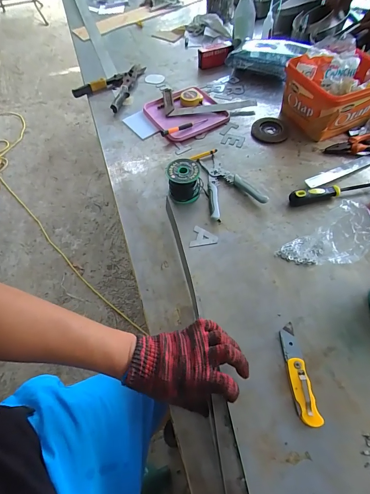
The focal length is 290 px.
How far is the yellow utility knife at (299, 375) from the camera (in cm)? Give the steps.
Edges: (281, 329), (314, 428)
Physical size across the line of sight ≈ 15.8 cm
Apparent size = √((314 − 281)² + (428 − 329)²) = 104 px
Distance = focal length × physical size / apparent size = 290 × 15.8 / 104 = 44.1 cm
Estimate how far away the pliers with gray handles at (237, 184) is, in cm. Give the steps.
Edges: (197, 160), (220, 219)
Physical size across the line of sight ≈ 14.1 cm
Apparent size = √((220 − 197)² + (219 − 160)²) = 63 px
Distance = focal length × physical size / apparent size = 290 × 14.1 / 63 = 64.9 cm
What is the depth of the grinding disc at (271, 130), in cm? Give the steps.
Edges: (250, 130), (288, 130)
Physical size across the line of sight ≈ 9.7 cm
Apparent size = 288 − 250 = 38 px
Distance = focal length × physical size / apparent size = 290 × 9.7 / 38 = 74.0 cm
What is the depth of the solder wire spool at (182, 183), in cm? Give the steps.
Edges: (184, 158), (184, 203)
Physical size across the line of sight ≈ 9.7 cm
Apparent size = 203 − 158 = 45 px
Distance = focal length × physical size / apparent size = 290 × 9.7 / 45 = 62.5 cm
